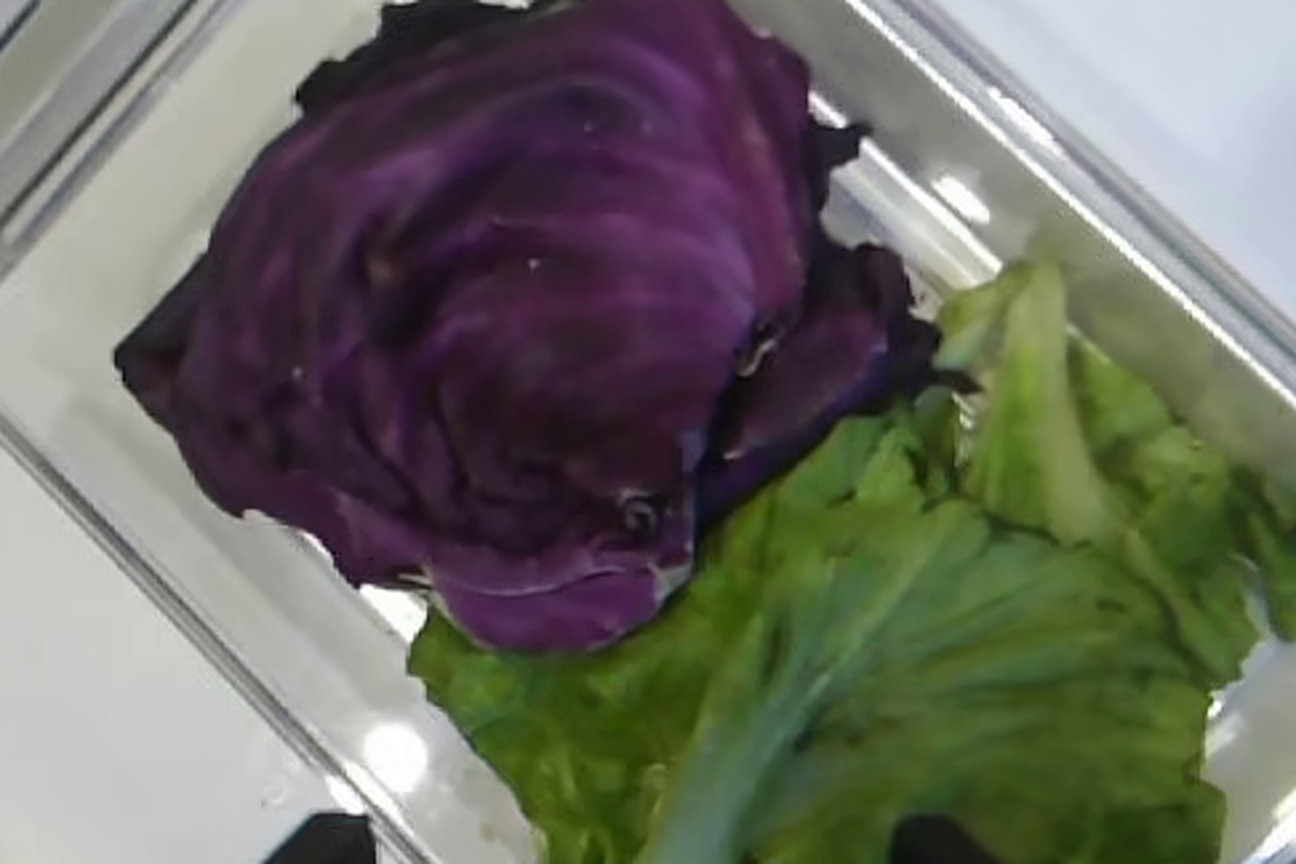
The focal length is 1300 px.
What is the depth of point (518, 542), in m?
0.20
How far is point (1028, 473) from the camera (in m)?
0.20
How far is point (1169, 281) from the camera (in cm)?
19.4
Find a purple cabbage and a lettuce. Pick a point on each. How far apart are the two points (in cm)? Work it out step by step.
Purple cabbage: at (526, 305), depth ≈ 19.4 cm
Lettuce: at (897, 705), depth ≈ 19.4 cm
Offset across the image ≈ 8.1 cm
Depth offset = 19.4 − 19.4 = 0.0 cm
Total distance = √(offset across the image² + depth offset²) = √(8.1² + 0.0²) = 8.1 cm
